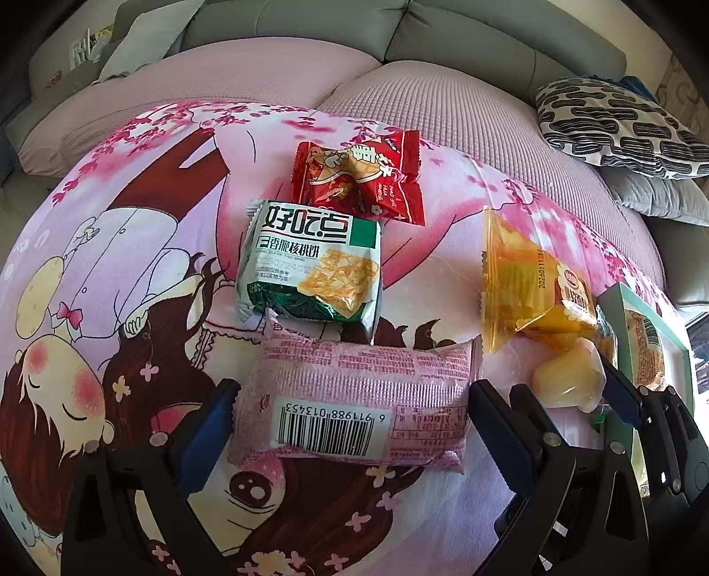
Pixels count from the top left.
the surface at (244, 120) vs the surface at (500, 102), which is further away
Return JSON. -> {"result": "surface at (500, 102)"}
the surface at (326, 415) vs the surface at (553, 308), which is further away
Return JSON. -> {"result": "surface at (553, 308)"}
the surface at (525, 417) vs the surface at (466, 106), which is further away
Return JSON. -> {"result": "surface at (466, 106)"}
